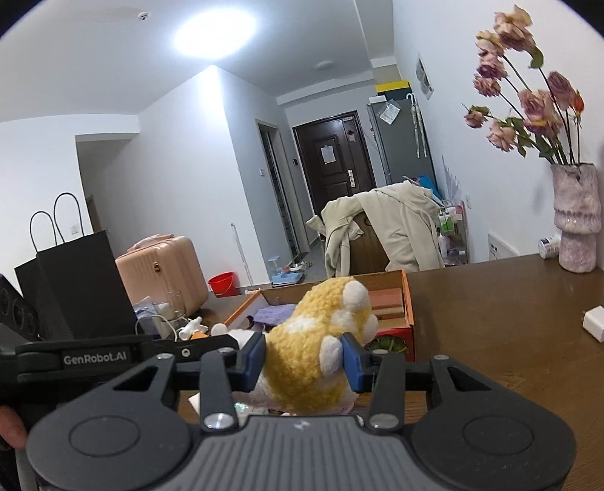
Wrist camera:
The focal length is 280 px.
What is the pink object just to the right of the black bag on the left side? A pink suitcase.
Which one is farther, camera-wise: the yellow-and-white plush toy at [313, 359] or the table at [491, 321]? table
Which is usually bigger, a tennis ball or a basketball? A basketball is bigger than a tennis ball.
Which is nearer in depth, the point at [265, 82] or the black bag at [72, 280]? black bag at [72, 280]
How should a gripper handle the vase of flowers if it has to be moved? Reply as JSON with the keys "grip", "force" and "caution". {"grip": "hold the body of the vase, not the flower stems", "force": "firm enough not to slip, but gentle", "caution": "keep it upright and move slowly so it doesn't tip or break"}
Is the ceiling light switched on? Yes, it's on.
